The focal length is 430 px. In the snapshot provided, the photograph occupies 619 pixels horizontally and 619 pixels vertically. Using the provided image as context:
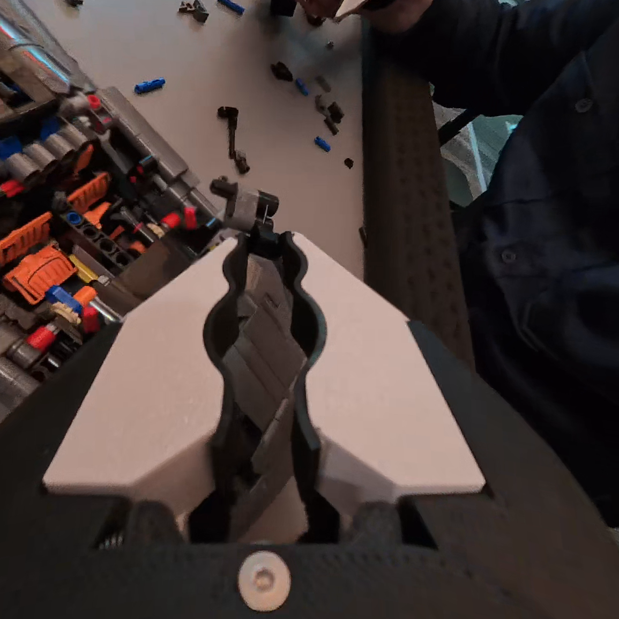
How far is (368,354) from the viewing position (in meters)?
0.088

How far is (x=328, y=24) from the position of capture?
1.516ft

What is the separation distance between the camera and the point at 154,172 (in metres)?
0.173

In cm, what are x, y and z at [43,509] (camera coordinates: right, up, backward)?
(-3.7, -2.8, -5.9)

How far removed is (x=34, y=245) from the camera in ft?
0.487

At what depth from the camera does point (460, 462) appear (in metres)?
0.071

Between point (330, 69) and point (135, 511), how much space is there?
45.6cm

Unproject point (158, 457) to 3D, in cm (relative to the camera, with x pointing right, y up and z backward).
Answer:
(-2.4, -2.2, -6.6)

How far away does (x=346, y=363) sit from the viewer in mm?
86

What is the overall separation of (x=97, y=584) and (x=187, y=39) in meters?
0.352

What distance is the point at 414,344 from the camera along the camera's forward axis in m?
0.092

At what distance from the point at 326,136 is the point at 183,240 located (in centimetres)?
24.3

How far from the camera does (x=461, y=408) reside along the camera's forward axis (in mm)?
79

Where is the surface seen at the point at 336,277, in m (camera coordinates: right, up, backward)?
(0.006, 0.009, -0.110)

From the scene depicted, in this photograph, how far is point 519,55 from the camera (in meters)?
0.495
